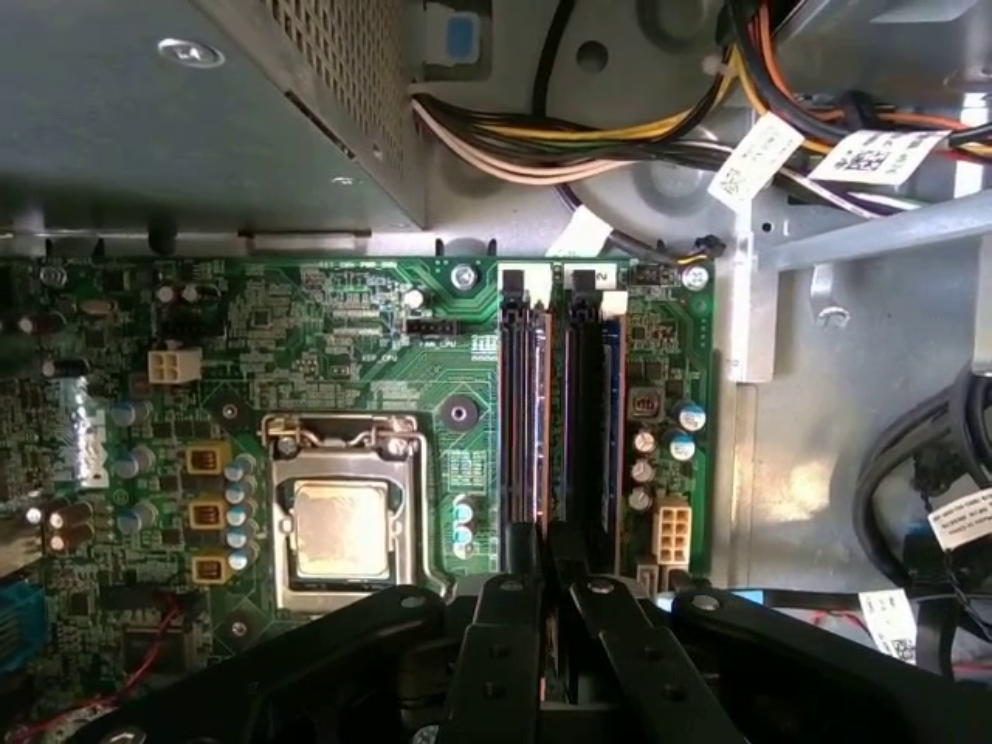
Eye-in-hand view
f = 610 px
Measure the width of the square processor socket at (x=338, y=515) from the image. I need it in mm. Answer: Approx. 30 millimeters.
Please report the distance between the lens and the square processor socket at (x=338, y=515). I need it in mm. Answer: Approx. 197 millimeters.
